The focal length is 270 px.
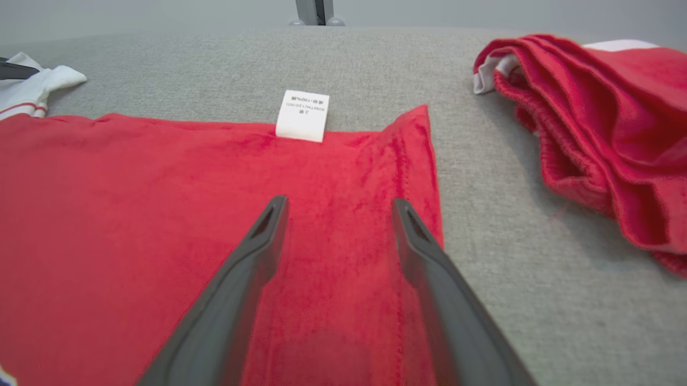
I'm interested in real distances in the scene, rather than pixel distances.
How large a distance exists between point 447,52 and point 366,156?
0.436 feet

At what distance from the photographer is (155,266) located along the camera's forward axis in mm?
108

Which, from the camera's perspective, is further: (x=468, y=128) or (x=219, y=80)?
(x=219, y=80)

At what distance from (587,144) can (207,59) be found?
0.25 meters

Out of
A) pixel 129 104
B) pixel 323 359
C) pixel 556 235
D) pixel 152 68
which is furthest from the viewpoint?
pixel 152 68

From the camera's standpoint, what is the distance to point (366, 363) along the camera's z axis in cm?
8.6

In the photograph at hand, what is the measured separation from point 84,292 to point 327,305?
10.0 cm

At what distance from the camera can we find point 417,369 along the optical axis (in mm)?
85

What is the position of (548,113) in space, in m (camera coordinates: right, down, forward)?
(0.093, -0.035, 0.116)

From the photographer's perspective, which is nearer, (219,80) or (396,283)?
(396,283)

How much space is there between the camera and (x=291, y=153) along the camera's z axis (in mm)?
136

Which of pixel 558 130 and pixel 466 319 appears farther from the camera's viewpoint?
pixel 558 130

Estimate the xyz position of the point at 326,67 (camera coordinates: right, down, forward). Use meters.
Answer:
(-0.012, -0.092, 0.195)

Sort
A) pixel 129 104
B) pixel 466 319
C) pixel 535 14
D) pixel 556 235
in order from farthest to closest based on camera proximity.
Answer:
pixel 535 14
pixel 129 104
pixel 556 235
pixel 466 319

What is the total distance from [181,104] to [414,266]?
0.596 feet

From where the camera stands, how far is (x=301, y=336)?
92 mm

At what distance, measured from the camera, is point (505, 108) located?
0.514 feet

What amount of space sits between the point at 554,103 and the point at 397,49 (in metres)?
0.13

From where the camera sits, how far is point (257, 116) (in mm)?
164

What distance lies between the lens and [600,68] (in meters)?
0.10

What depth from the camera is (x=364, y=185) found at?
125 mm

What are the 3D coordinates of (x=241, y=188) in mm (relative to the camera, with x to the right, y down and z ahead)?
(-49, -1, 126)

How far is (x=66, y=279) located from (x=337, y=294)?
0.379 ft
